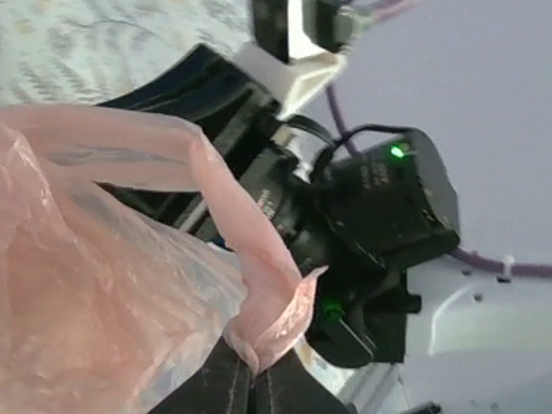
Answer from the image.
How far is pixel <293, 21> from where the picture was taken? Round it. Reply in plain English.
It's roughly 30 cm from the lens.
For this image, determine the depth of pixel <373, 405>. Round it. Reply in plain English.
Depth: 80 cm.
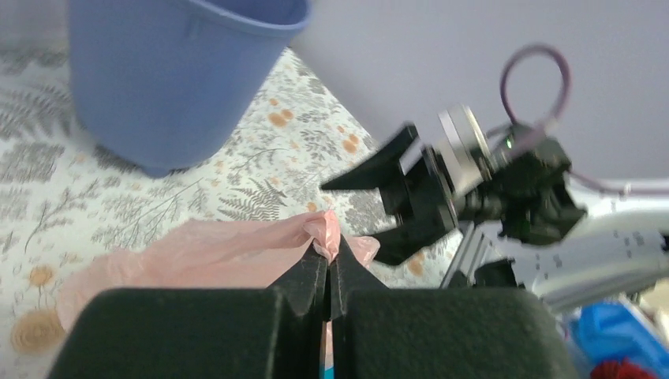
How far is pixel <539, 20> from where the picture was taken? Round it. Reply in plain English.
It's roughly 67 cm from the lens.
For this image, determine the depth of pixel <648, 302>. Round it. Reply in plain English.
Depth: 125 cm.
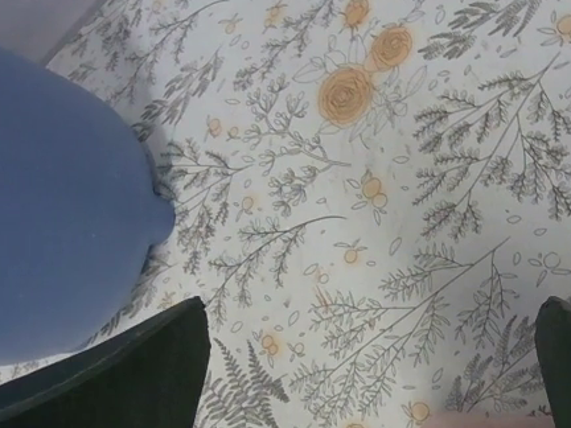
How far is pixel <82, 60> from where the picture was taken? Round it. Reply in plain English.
It's roughly 53 cm from the lens.
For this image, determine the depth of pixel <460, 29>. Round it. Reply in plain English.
Depth: 32 cm.
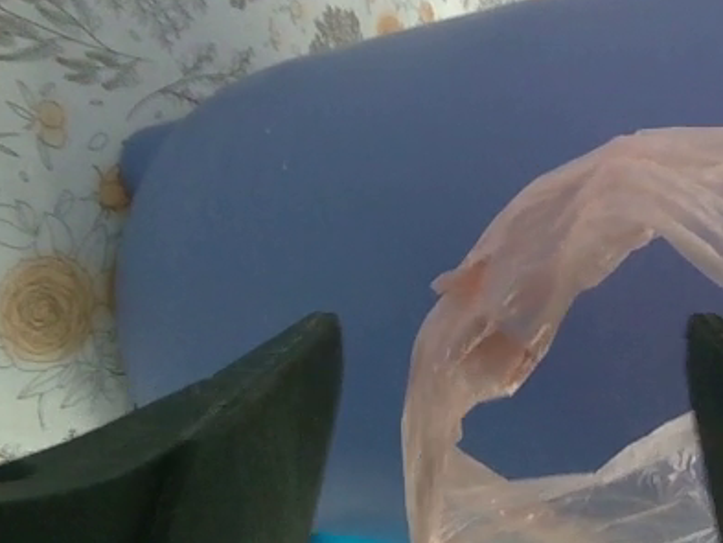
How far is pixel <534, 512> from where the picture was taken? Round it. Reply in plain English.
It's roughly 13 cm from the lens.
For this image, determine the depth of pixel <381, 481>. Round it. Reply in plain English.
Depth: 25 cm.
